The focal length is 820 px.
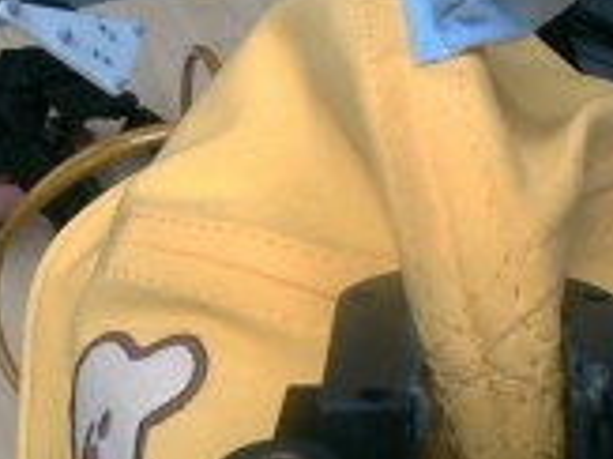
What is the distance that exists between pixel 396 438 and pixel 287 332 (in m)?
0.045

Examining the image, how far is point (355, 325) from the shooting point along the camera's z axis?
93mm

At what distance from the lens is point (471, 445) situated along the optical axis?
3.46 inches

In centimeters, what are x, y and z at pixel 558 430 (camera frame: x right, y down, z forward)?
(2.8, 2.2, 8.7)

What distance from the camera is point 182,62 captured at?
643mm

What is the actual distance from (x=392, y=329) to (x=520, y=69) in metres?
0.053

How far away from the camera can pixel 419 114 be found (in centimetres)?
9.9

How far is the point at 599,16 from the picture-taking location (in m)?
1.708

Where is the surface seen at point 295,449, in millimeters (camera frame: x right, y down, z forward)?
(-1, 20, 75)

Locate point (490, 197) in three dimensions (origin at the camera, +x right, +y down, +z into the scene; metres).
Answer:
(0.022, -0.004, 0.094)

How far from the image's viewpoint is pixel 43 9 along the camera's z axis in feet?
1.424

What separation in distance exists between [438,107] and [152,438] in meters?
0.061

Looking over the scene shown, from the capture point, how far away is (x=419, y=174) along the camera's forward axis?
0.097m

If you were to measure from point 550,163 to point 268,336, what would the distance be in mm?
47

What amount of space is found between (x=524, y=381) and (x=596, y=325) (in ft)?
0.037

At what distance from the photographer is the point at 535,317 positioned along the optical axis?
90 mm

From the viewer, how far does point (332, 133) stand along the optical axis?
12.5cm

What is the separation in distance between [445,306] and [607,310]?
2.1cm
